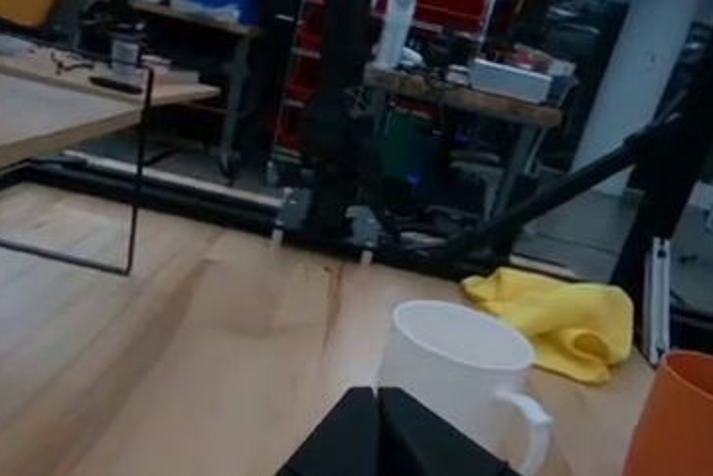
If the photo is cropped starting at the upper edge, would the cup be removed before the mug? Answer: No
Viewed from the camera, which direction does the mug move if it trades places with the cup: right or left? Answer: Right
Would a person facing the camera need to reach to their right to get the cup? Answer: No
If the image were flipped top to bottom before planning, on which side, right or left, would the mug appear? Answer: Right
